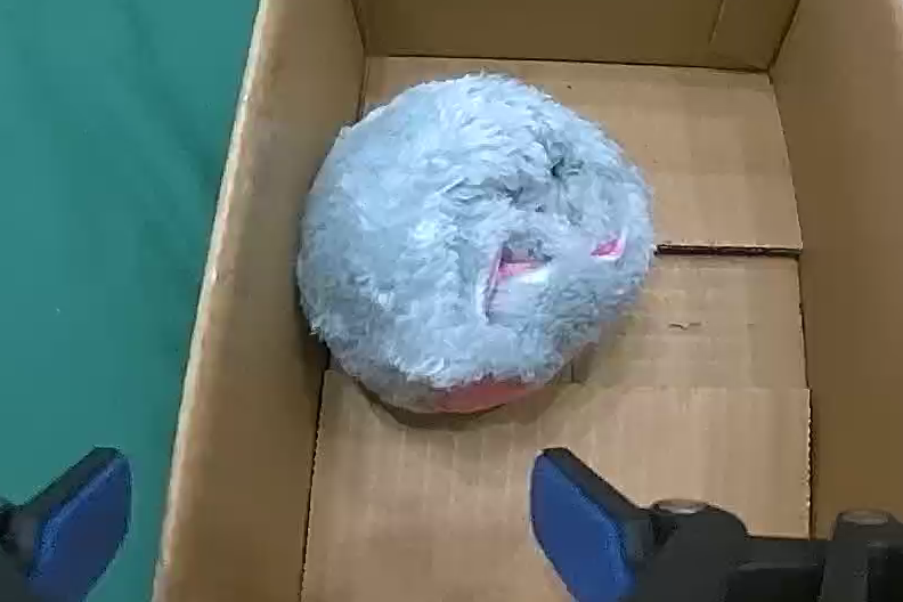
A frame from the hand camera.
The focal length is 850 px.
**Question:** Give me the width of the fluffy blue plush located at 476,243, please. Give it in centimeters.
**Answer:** 8.4 centimetres

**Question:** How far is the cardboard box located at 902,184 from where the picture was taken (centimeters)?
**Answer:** 16.1 centimetres

